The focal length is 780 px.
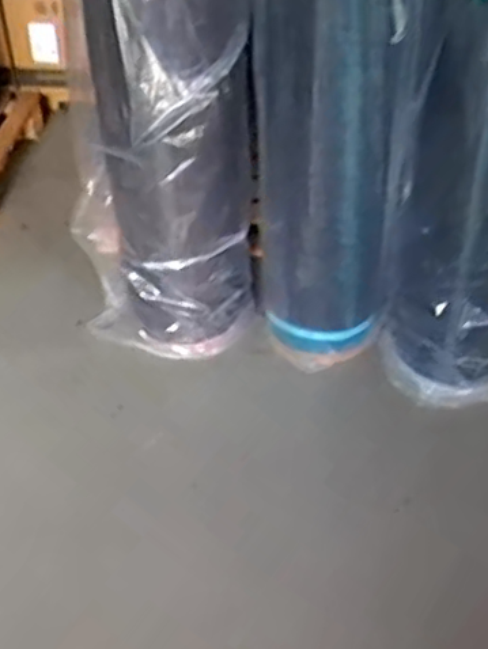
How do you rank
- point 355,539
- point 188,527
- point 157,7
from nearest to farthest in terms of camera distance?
point 157,7, point 188,527, point 355,539

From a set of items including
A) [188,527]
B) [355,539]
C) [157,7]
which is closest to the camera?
[157,7]

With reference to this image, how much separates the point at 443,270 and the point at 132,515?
87.8 cm

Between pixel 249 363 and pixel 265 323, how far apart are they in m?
0.111

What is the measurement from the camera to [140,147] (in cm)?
168.8

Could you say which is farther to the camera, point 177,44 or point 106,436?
point 106,436

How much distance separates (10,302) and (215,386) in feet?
2.042

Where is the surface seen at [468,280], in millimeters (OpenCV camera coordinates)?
(490, -96, 1675)

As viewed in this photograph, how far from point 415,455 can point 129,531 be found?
85.0 cm

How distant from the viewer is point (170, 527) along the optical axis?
177.6cm

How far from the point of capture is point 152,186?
5.839 ft

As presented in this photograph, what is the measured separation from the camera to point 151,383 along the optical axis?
2.017m

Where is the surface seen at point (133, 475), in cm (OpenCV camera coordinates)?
(-25.3, 35.0, 183.5)

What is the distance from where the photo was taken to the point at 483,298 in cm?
171.8

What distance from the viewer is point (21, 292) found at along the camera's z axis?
2205 millimetres

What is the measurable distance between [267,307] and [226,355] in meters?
0.181

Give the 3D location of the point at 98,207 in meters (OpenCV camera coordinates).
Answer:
(-0.411, -0.334, 2.224)

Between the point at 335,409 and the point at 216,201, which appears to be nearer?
the point at 216,201

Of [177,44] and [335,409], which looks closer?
[177,44]

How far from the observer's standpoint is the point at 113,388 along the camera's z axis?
2009 mm

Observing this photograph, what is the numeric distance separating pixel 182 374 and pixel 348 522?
57.2 cm

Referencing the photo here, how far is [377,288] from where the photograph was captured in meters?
1.971

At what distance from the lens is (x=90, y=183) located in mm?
2073
